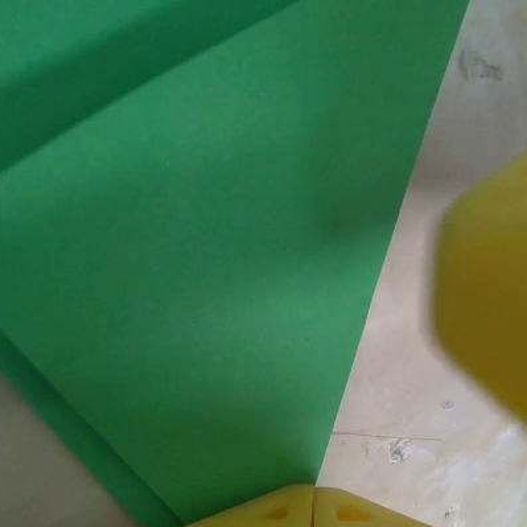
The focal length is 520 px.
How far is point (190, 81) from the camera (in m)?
0.067
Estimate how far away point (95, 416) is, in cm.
6.7
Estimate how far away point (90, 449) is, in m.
0.069
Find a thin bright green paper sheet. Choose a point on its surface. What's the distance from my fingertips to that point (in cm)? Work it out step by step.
Where the fingertips would meet: pixel (314, 511), depth ≈ 9.4 cm
Thin bright green paper sheet: pixel (176, 260), depth ≈ 7.0 cm
Ahead = object depth - fingertip depth = 7.0 - 9.4 = -2.4 cm
Right of the fingertips ≈ -1.9 cm
Down from the fingertips ≈ -4.2 cm
Straight-line distance = √(ahead² + right² + down²) = √((-2.4)² + (-1.9)² + (-4.2)²) = 5.2 cm
